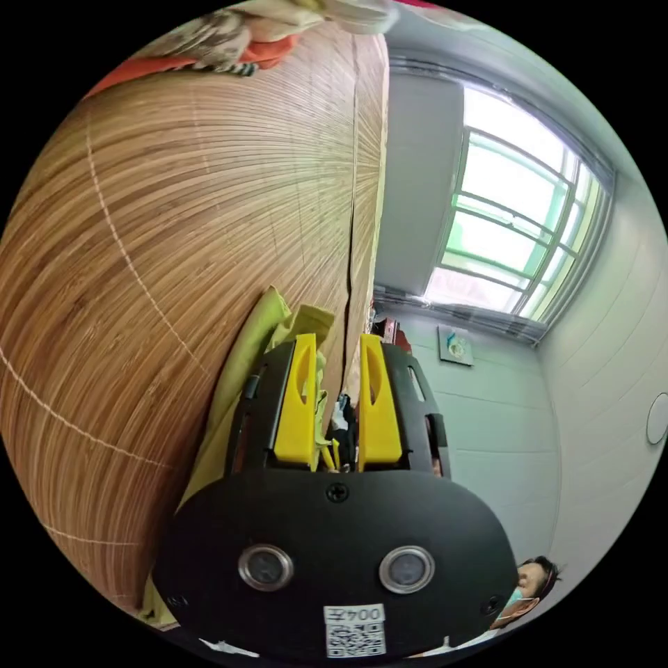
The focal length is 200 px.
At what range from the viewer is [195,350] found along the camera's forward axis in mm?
99

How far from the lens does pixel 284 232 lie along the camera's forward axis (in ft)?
0.543

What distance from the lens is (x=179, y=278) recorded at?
0.078m

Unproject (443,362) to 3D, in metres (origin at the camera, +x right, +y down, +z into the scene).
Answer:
(1.163, 0.243, 1.933)

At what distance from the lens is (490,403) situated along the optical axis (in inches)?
62.23

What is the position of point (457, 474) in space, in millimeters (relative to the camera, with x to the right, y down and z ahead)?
(1015, 1123, 1218)

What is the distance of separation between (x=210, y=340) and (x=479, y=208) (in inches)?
91.27

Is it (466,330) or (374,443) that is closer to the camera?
(374,443)

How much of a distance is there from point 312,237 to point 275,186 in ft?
0.333

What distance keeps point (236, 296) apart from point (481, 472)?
2074mm

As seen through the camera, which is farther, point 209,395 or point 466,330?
point 466,330

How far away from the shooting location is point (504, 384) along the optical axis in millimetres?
1691

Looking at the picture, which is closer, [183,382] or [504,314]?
[183,382]

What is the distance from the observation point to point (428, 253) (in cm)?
186.5

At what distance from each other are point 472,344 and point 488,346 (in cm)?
25.1

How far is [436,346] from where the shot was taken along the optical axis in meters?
2.068

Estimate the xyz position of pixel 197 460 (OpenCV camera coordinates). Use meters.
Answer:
(-0.095, 0.083, 0.099)

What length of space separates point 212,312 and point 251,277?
4.5 cm

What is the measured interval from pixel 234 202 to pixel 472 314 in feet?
8.649

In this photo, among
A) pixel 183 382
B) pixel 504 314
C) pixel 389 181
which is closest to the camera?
pixel 183 382

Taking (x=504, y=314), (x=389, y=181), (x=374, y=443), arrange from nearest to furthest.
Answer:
(x=374, y=443), (x=389, y=181), (x=504, y=314)

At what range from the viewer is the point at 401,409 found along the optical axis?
0.245 feet

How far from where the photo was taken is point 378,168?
25.96 inches
